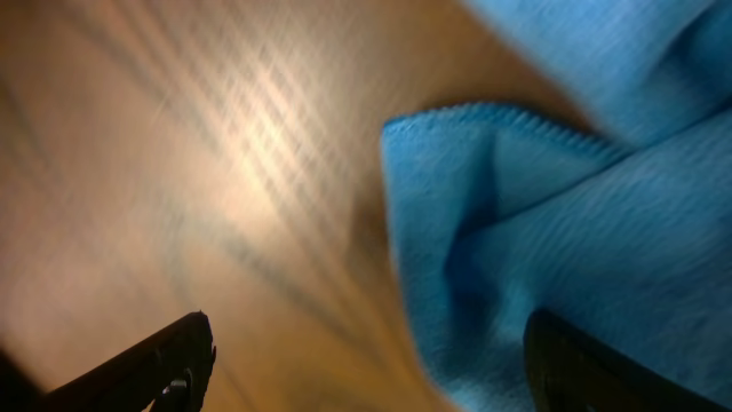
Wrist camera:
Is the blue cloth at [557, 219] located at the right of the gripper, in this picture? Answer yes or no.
Yes

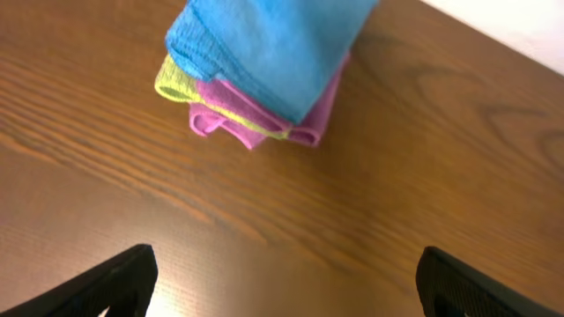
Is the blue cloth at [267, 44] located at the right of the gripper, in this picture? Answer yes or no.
No

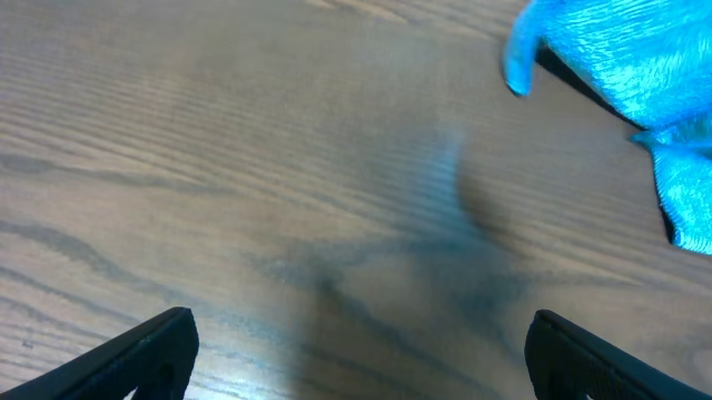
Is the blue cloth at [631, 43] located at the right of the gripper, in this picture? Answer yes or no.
Yes

